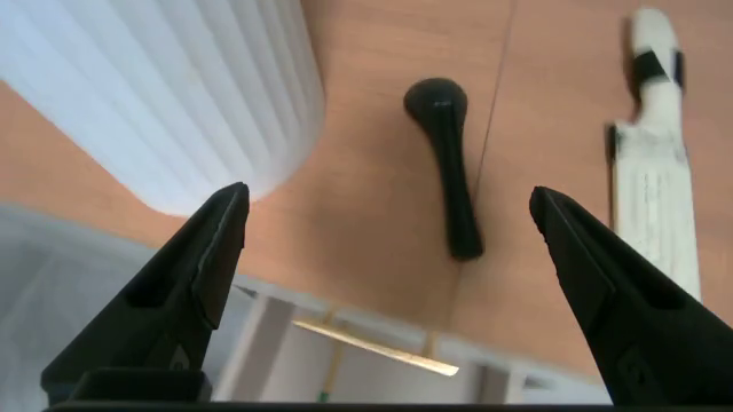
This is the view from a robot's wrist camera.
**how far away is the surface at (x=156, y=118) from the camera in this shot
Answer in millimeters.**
About 190 mm

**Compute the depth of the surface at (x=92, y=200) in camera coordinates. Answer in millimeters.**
About 306 mm

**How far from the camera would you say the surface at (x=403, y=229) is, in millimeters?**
About 286 mm

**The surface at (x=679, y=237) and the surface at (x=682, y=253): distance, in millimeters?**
About 13 mm

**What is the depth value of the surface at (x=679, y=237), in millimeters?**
About 267 mm

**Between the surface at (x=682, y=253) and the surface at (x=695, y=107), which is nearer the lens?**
The surface at (x=682, y=253)

